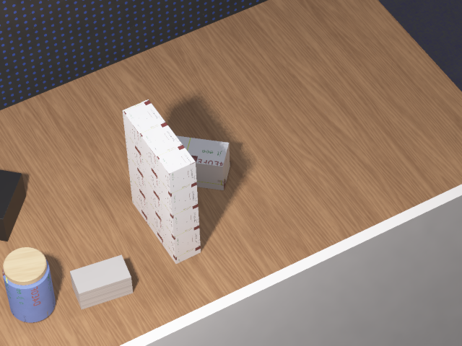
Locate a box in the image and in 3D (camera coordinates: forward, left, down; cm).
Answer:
(162, 181), at (292.1, 12.7, 1.5)

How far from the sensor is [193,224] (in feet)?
9.890

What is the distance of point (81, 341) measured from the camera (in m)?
2.965

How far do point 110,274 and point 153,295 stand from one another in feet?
0.313

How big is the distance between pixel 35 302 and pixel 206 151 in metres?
0.480

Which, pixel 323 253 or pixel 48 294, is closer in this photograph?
pixel 323 253

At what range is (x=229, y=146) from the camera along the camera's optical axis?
10.728 ft

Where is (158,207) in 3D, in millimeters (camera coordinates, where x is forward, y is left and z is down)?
(3021, 139, 66)

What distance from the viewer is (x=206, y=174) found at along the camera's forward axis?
10.380 ft

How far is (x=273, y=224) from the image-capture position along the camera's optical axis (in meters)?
3.135

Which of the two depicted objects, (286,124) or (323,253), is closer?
(323,253)

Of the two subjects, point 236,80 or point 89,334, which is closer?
point 89,334

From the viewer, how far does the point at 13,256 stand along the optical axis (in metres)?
2.929

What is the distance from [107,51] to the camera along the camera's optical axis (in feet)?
11.738

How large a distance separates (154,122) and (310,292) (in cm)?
49.4

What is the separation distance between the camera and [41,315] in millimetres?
2979

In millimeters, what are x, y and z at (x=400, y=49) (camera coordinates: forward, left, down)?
(3441, -371, -271)

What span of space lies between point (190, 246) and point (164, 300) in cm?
11.9
